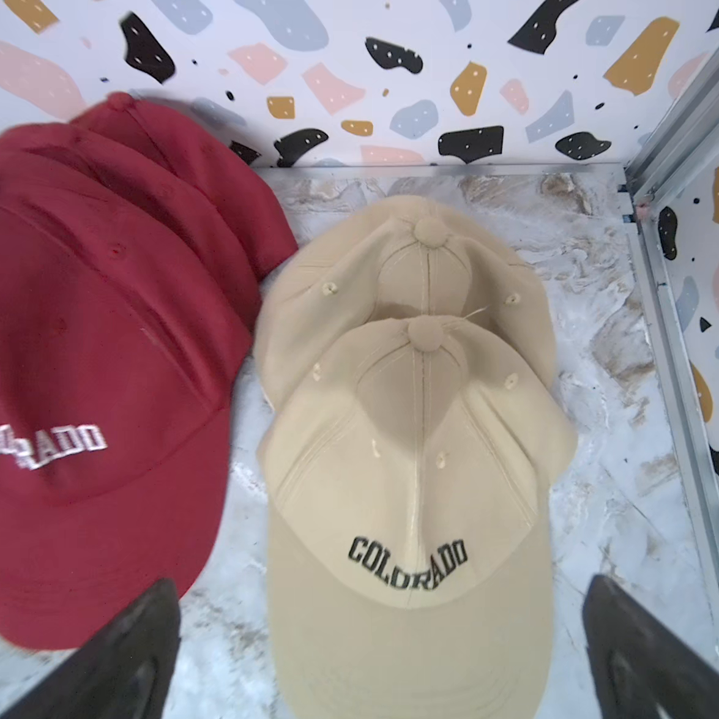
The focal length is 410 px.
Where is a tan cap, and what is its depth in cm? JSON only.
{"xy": [418, 447], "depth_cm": 19.1}
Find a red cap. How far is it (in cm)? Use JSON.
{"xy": [79, 335], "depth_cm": 21.5}
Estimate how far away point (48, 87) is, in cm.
29.6
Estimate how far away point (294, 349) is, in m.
0.244
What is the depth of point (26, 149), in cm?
22.1
